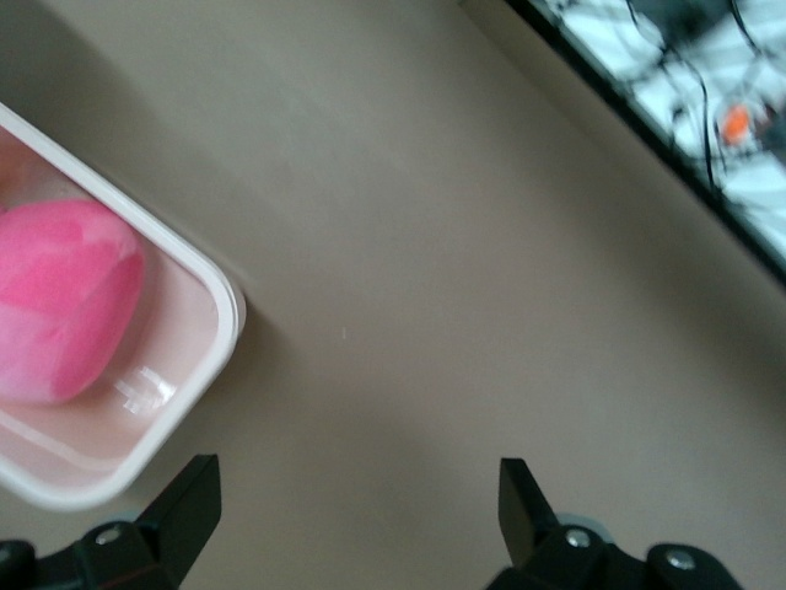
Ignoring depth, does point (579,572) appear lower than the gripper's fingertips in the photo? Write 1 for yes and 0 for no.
1
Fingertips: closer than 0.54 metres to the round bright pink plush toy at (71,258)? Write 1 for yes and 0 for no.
1
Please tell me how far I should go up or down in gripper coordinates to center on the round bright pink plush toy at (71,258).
0.063 metres up
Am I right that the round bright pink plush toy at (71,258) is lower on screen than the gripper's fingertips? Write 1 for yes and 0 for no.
0
